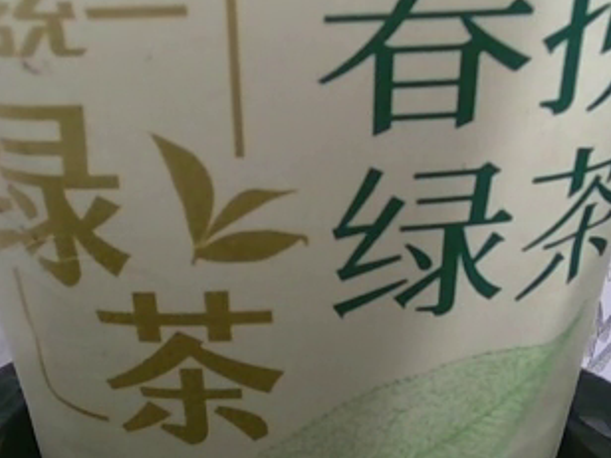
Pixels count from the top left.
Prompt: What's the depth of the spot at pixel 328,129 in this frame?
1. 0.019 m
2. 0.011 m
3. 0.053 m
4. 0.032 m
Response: 3.

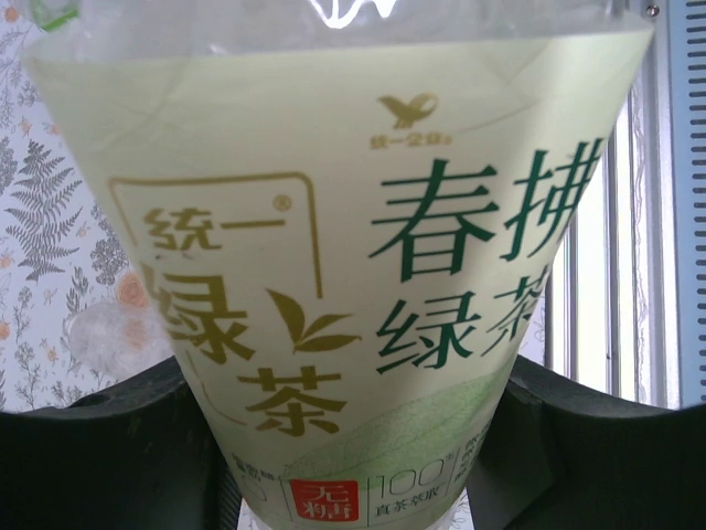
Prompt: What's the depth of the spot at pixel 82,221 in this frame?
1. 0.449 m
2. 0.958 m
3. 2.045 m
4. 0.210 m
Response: 1.

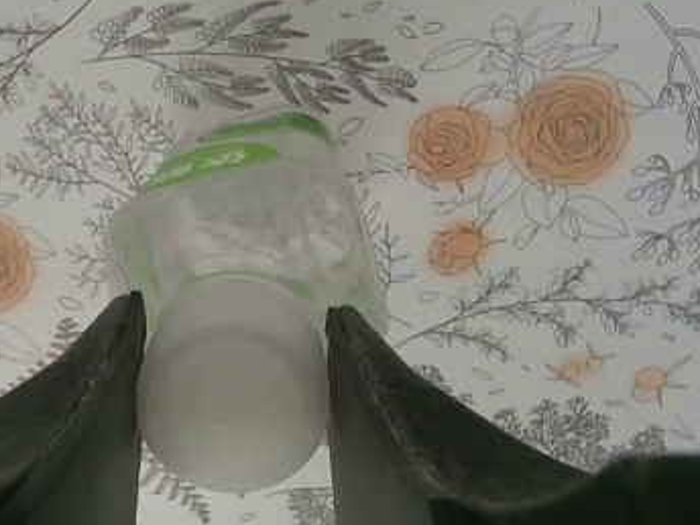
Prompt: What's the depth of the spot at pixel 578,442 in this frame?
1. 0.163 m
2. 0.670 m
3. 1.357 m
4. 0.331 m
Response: 4.

